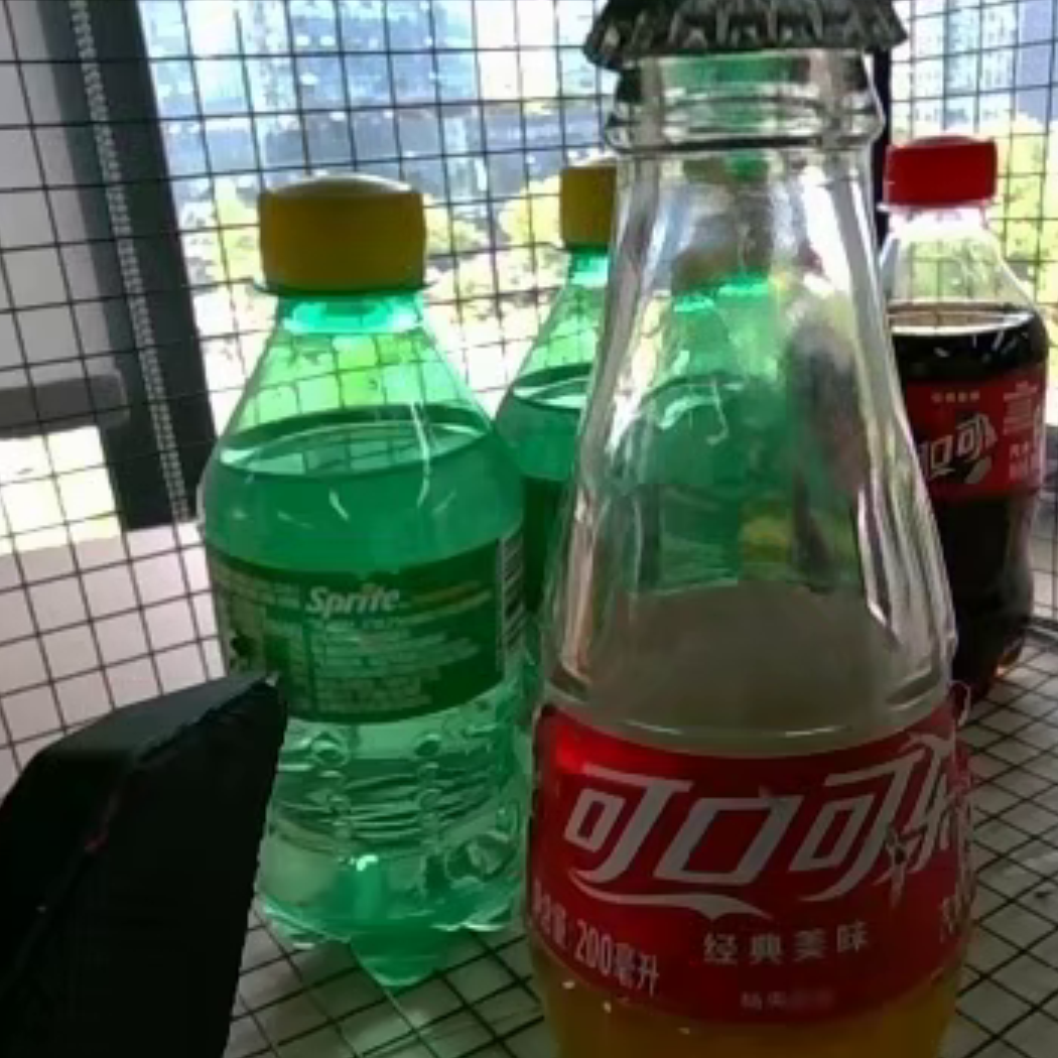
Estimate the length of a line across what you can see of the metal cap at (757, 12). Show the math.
Physical size ≈ 2.9 cm
Edges: (595, 26), (890, 1)
Size in pixels = √((890 - 595)² + (26 - 1)²) = 296 px
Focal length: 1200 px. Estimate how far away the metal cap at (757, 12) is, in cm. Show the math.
Depth = focal length · physical size / size in pixels = 1200 · 2.9 / 296 = 11.8 cm
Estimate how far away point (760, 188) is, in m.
0.123
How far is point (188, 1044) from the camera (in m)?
0.077
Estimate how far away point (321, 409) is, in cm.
21.3
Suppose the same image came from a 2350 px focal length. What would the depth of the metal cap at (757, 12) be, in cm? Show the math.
Depth = focal length · physical size / size in pixels = 2350 · 2.9 / 296 = 23.0 cm
